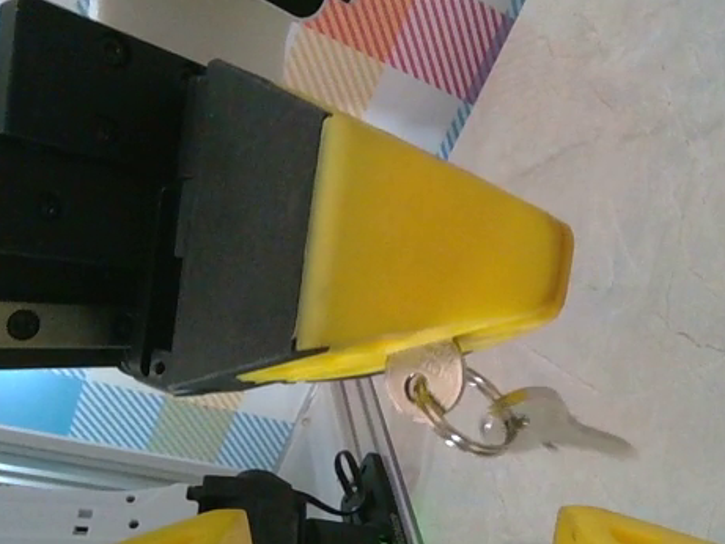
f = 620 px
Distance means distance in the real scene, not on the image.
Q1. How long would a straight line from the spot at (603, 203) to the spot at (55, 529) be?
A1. 37.6 cm

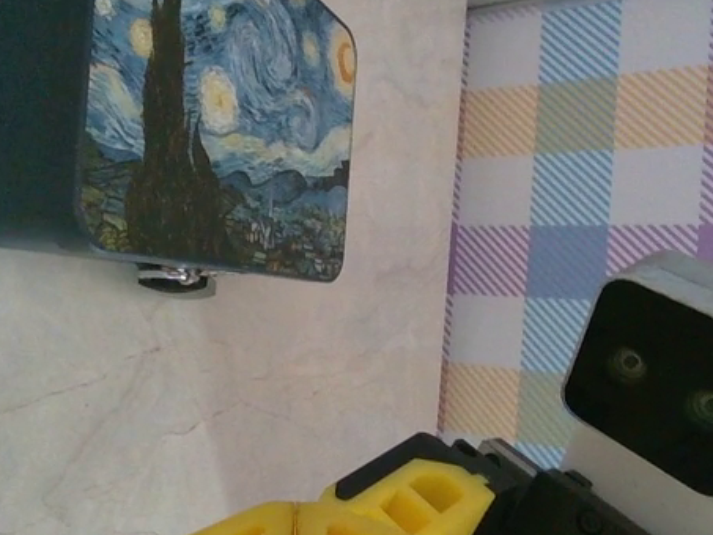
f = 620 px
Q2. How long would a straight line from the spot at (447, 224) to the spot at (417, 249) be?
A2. 10.1 cm

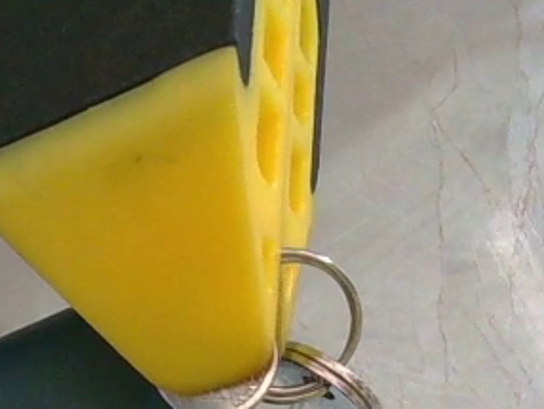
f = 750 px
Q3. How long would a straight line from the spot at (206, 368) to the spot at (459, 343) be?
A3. 17.5 cm

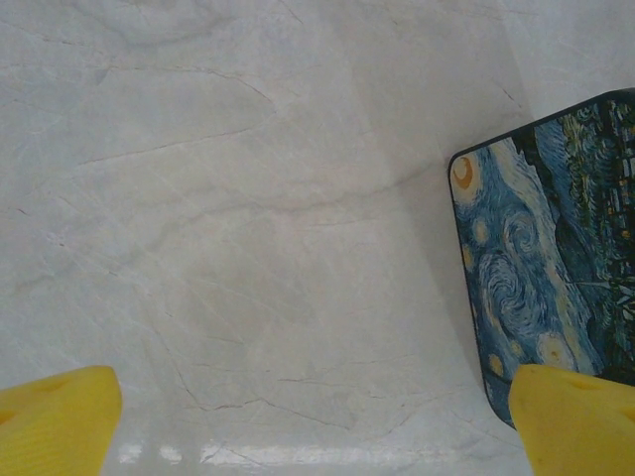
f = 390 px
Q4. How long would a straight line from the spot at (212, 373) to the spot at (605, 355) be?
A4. 19.9 cm

